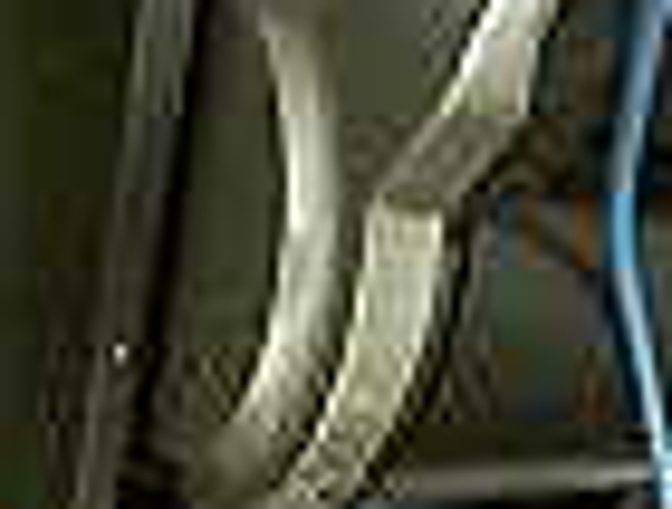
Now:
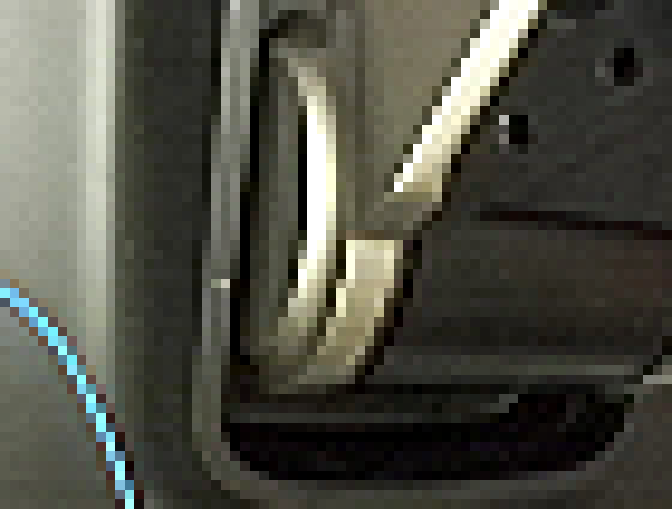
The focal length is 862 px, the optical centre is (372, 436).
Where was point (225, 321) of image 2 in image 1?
[123, 407]
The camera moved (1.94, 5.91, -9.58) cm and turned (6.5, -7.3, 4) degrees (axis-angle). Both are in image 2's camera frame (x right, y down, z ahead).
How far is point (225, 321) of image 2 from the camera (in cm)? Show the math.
Same point in image 1: (123, 407)
Lens distortion: small
Without the rotation = (123, 407) rotated by (-6.5, 7.3, -4) degrees = (240, 518)
Disparity in y = 518 - 321 = 197 px
Pixels from centre = 518 - 436 = 82 px
Depth = (focal length * move down - pixels from centre * move ahead) / disparity = (862 * 5.91 - 82 * (-9.58)) / 197 = (5094.42 - (-785.56)) / 197 = 5879.98 / 197 = 29.8 cm
